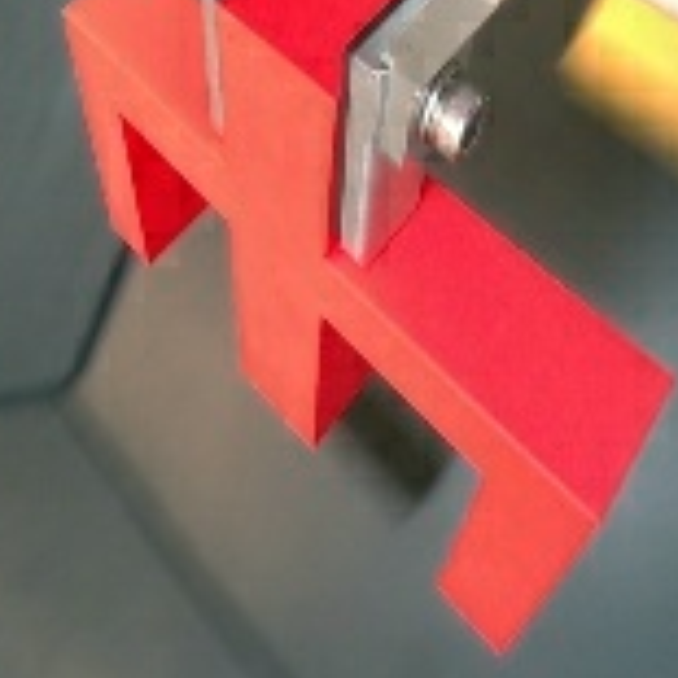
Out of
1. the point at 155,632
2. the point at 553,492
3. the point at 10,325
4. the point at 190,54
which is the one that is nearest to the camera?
the point at 553,492

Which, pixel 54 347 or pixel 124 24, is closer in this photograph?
pixel 124 24

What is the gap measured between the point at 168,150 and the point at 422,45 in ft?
0.254

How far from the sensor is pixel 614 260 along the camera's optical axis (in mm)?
394

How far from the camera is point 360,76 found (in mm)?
113

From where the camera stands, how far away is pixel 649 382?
0.131 metres

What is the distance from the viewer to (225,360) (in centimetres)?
49.1

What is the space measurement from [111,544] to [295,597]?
0.471ft

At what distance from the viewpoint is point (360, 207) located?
131 mm

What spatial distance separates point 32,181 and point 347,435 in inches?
10.53

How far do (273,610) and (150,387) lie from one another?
155 millimetres

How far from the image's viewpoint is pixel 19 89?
17.97 inches

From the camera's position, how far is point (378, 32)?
11.5cm

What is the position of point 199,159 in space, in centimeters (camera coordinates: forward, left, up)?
(15.7, 3.3, 3.2)

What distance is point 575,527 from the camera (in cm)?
12.6

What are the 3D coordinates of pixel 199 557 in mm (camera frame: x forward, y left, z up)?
(504, 104, -122)

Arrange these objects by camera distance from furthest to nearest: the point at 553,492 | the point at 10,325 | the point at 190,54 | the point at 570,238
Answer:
the point at 10,325 > the point at 570,238 > the point at 190,54 > the point at 553,492

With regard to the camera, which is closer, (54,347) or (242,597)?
(242,597)

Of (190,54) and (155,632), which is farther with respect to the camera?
(155,632)

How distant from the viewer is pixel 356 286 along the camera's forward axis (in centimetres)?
14.0

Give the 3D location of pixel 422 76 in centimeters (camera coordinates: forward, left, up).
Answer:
(10.8, -1.3, 3.1)

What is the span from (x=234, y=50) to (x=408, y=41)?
0.122ft

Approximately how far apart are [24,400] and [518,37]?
0.426m
